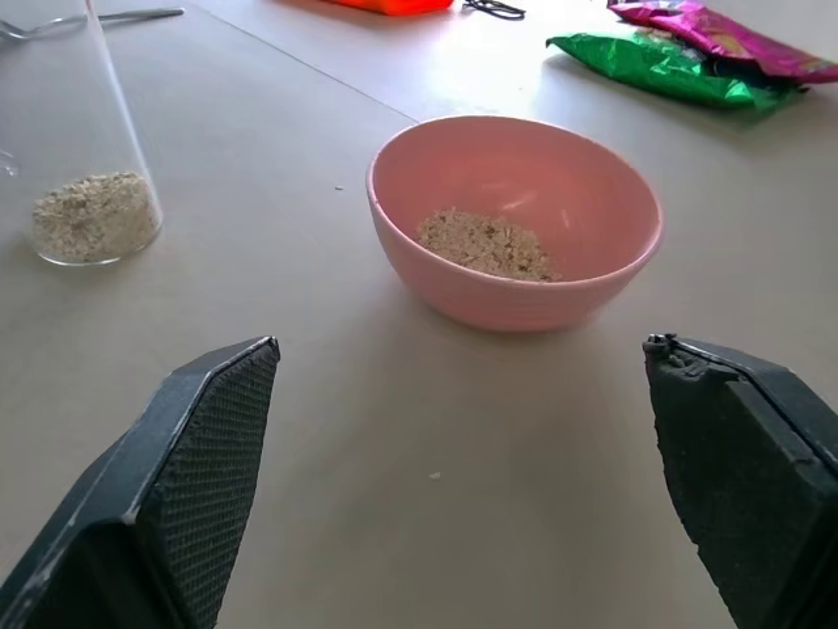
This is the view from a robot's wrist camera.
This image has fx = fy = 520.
Q1. For a 3 cm opening, is the little oatmeal narrow enough?
A1. no

Q2. What's the z-distance of the little oatmeal from the camera?
A2. ~24.6 cm

